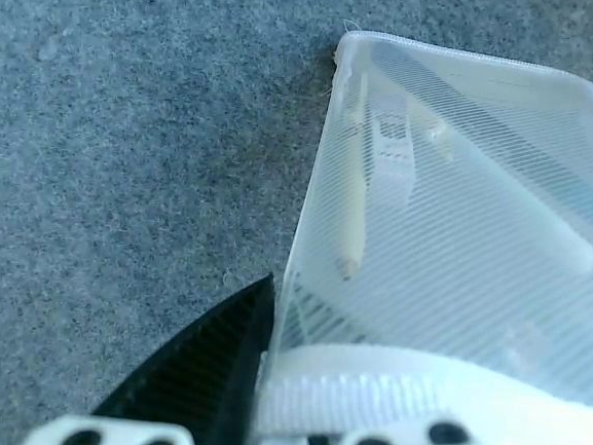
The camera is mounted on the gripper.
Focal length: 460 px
Question: Next, the distance between point (146, 207) and point (54, 297).
[A] 133 millimetres
[B] 42 millimetres
[C] 75 millimetres
Answer: C

Question: Tell me how far into the scene point (91, 256) sits, measured from the camera.
[A] 524 millimetres
[B] 276 millimetres
Answer: B

Question: Give the depth of point (170, 262) relative to the camera.
[A] 1310 millimetres
[B] 608 millimetres
[C] 282 millimetres
Answer: C

Question: Can you tell how far point (84, 44) is from the camera?
[A] 122 millimetres
[B] 181 millimetres
[C] 268 millimetres
Answer: C

Question: what is distance between point (170, 262) and point (325, 30)
[A] 854 millimetres
[B] 169 millimetres
[C] 498 millimetres
[D] 291 millimetres
Answer: B

Question: Distance of point (91, 256) relative to point (99, 56)?
[A] 198 millimetres
[B] 335 millimetres
[C] 117 millimetres
Answer: C

